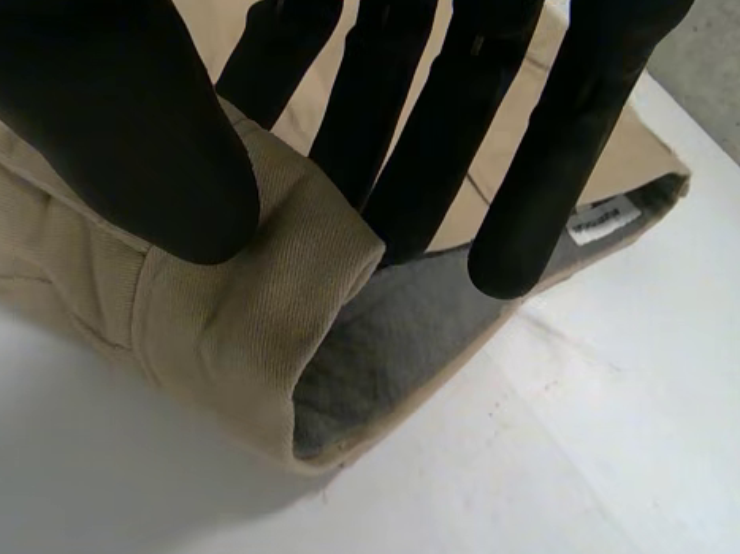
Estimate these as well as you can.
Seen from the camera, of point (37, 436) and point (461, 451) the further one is point (461, 451).
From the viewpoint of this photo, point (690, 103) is 26 inches away.
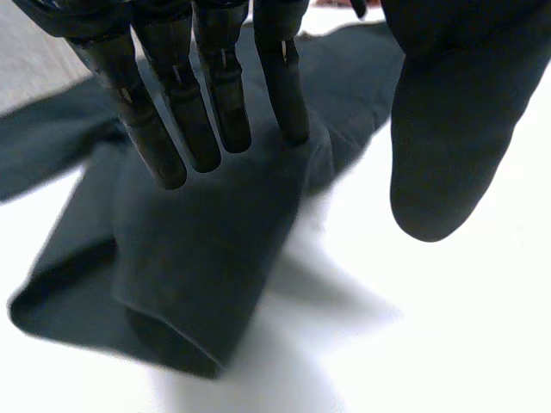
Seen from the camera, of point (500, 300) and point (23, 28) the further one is point (23, 28).
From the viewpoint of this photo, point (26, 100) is 24 inches away.
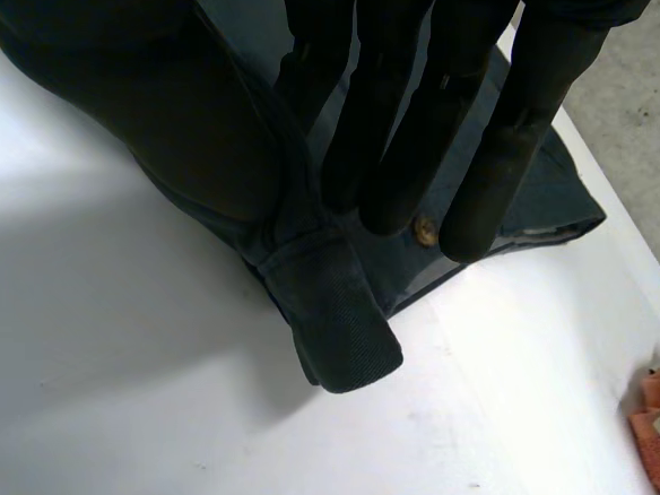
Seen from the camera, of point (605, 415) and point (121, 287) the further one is point (605, 415).
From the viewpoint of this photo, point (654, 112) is 23 inches away.
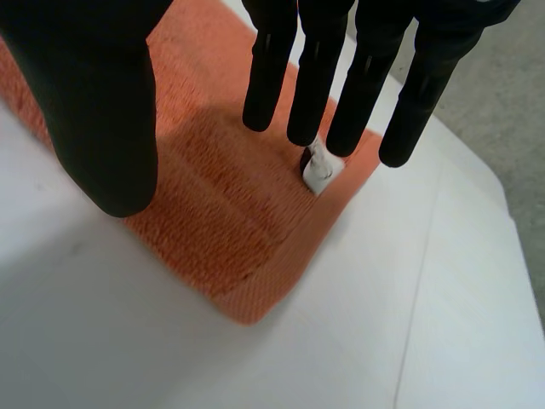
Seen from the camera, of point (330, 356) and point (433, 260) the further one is point (433, 260).
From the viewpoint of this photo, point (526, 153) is 21 inches away.
